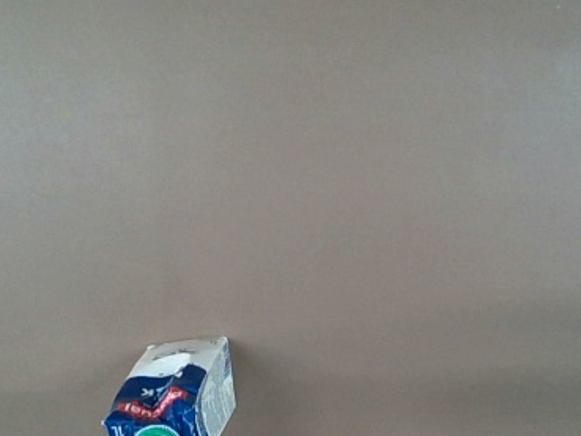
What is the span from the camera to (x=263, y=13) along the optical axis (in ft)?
1.801

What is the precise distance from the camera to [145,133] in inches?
21.84

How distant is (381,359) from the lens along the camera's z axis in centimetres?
56.3

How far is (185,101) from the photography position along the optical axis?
0.553 meters

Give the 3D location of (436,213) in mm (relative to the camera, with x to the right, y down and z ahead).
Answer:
(133, -4, 555)

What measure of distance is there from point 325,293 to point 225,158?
0.499 ft

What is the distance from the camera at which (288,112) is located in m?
0.552

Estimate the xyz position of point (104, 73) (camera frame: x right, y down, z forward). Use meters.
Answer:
(-0.163, -0.126, 0.552)

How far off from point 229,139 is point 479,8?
0.246m

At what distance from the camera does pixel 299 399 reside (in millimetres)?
565

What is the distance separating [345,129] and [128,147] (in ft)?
0.638

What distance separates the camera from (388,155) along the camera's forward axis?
1.815ft

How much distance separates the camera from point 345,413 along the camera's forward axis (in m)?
0.565

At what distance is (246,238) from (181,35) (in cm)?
18.6

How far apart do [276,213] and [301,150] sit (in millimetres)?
60

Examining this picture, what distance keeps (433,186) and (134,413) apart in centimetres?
32.3

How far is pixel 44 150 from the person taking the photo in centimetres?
55.6

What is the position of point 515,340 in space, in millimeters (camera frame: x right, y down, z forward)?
(212, 115, 560)
